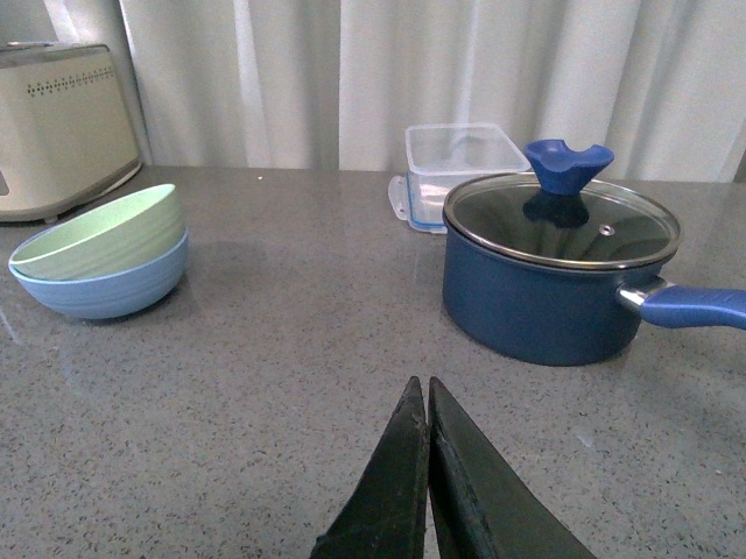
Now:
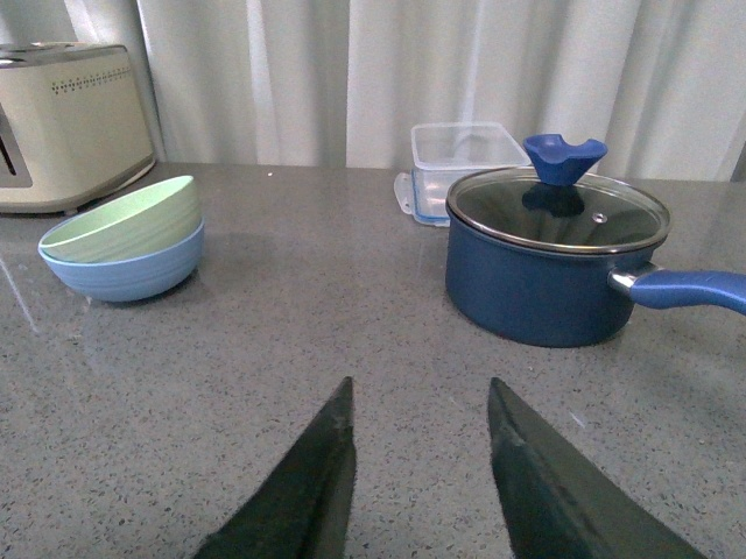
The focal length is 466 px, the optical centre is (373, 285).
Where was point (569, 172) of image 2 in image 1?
[573, 181]
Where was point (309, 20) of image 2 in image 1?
[299, 18]
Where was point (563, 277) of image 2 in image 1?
[568, 294]
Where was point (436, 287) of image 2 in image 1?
[433, 299]
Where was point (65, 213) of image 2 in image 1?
[45, 221]
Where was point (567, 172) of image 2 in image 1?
[571, 181]
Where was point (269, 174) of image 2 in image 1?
[259, 177]
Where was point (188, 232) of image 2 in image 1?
[169, 245]
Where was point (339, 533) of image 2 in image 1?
on the gripper
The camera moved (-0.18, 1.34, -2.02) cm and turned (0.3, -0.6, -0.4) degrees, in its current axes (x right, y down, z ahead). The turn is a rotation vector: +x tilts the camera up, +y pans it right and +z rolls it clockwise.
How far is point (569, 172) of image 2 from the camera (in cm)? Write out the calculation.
Match in image 1: (573, 181)
Lens distortion: small
Without the rotation = (573, 181) rotated by (-0.3, 0.6, 0.4) degrees = (579, 185)
Shift in y = 185 − 172 = 13 px
Pixels from centre = 185 − 285 = -100 px
Depth = (focal length × move down − pixels from centre × move ahead) ÷ shift = (466 × 1.34 − (-100) × (-2.02)) ÷ 13 = (624.44 − 202) ÷ 13 = 422.44 ÷ 13 = 32.5 cm
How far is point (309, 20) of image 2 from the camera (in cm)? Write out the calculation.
Match in image 1: (299, 18)
Lens distortion: small
Without the rotation = (299, 18) rotated by (-0.3, 0.6, 0.4) degrees = (306, 21)
Shift in x = 306 − 309 = -3 px, too small to triangulate
Depth by eye ≈ 63.0 cm
